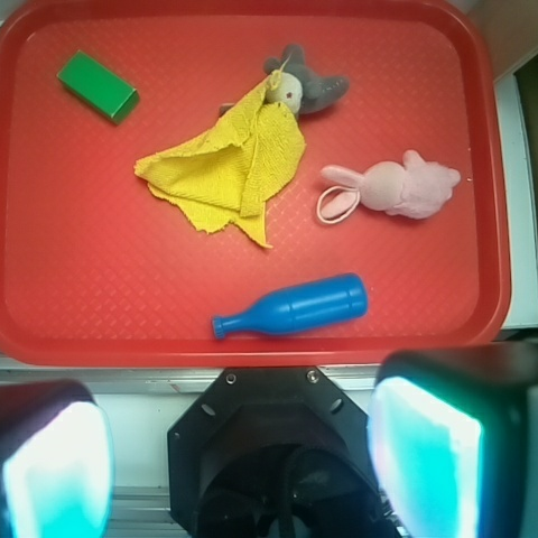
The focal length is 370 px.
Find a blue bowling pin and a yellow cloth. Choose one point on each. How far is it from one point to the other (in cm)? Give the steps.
Blue bowling pin: at (294, 306), depth ≈ 25.5 cm
Yellow cloth: at (226, 168), depth ≈ 26.6 cm
Offset across the image ≈ 10.9 cm
Depth offset = 26.6 - 25.5 = 1.1 cm
Total distance = √(offset across the image² + depth offset²) = √(10.9² + 1.1²) = 11.0 cm
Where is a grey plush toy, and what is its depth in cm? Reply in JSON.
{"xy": [311, 81], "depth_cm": 25.4}
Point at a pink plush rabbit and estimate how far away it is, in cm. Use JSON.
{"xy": [395, 186], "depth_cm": 25.9}
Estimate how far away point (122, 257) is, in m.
0.28
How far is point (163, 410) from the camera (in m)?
0.28
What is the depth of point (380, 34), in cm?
29.6
